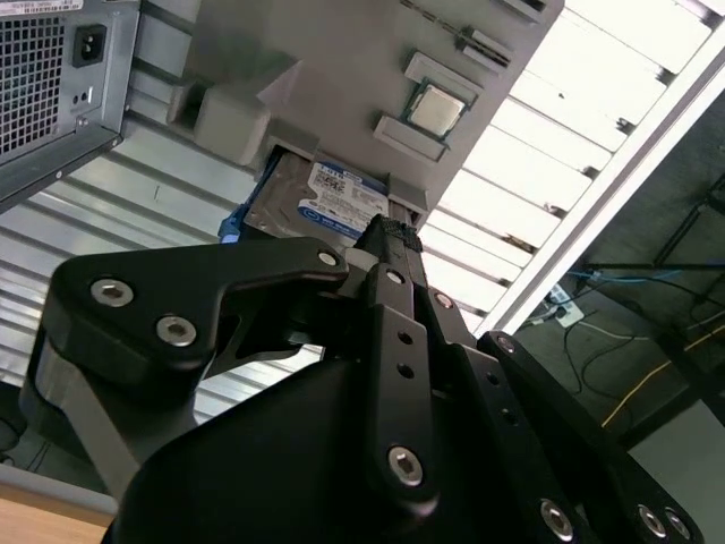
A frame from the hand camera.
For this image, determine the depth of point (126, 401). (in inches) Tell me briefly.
It's 2.7 in away.
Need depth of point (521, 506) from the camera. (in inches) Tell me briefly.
I'd say 2.5 in.
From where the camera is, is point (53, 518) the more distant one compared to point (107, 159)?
yes
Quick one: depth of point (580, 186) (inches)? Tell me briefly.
It's roughly 14.4 in from the lens.
